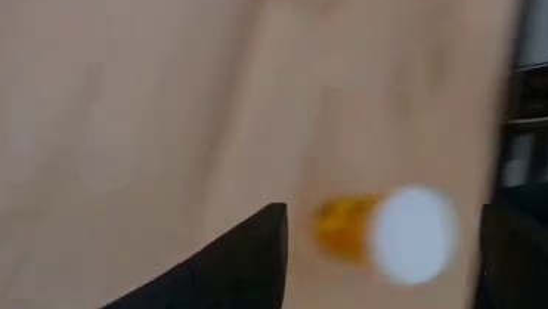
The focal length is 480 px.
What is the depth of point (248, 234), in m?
0.085
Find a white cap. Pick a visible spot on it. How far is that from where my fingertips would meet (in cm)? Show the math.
Where the fingertips would meet: at (390, 227), depth ≈ 11.0 cm
White cap: at (412, 237), depth ≈ 22.5 cm
Ahead = object depth - fingertip depth = 22.5 - 11.0 = 11.5 cm
Right of the fingertips ≈ 2.1 cm
Down from the fingertips ≈ 2.5 cm
Total distance = sqrt(ahead^2 + right^2 + down^2) = sqrt(11.5^2 + 2.1^2 + 2.5^2) = 12.0 cm
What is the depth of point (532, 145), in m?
0.341
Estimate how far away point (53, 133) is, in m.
0.207
